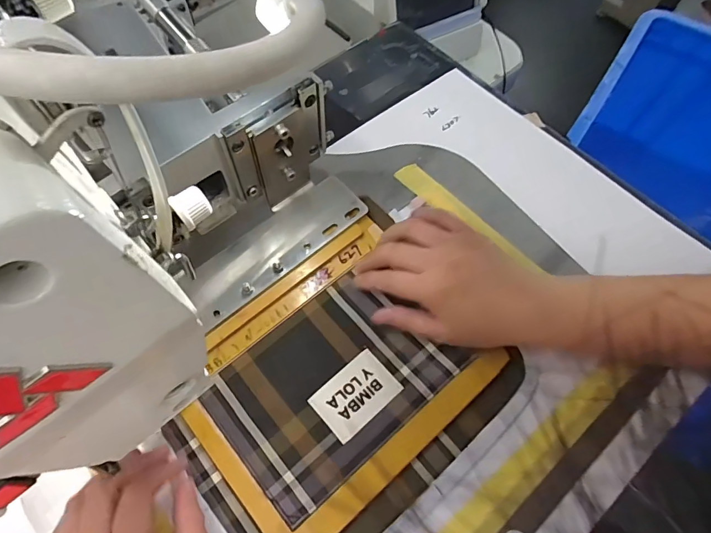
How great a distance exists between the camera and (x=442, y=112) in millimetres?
449

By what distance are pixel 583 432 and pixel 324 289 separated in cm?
22.2

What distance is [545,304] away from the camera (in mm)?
305

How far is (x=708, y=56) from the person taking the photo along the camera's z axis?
0.644 meters

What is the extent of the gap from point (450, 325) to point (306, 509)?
16.1 cm

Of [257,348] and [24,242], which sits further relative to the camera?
[257,348]

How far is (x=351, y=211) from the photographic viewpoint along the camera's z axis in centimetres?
38.0

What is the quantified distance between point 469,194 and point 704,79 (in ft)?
1.789

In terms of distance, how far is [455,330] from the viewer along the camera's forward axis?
318mm

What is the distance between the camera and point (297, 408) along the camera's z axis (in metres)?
0.318

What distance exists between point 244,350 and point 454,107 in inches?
12.58

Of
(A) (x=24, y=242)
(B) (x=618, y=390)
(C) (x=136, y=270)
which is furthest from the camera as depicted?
(B) (x=618, y=390)

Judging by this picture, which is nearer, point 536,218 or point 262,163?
point 262,163

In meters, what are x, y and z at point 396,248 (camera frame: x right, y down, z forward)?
(0.030, -0.013, 0.324)

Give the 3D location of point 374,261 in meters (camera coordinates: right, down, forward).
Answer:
(0.014, -0.004, 0.337)

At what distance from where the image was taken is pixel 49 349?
12.4 centimetres

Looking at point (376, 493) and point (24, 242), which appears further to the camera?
point (376, 493)

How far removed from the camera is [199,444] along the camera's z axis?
30.4 cm

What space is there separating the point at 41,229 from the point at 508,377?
12.42 inches

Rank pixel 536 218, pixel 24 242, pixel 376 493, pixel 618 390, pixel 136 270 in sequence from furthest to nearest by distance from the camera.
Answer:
pixel 536 218
pixel 618 390
pixel 376 493
pixel 136 270
pixel 24 242

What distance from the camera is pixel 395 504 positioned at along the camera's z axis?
294mm

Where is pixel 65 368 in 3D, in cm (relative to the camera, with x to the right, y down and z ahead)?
(-8.9, 3.1, 13.0)
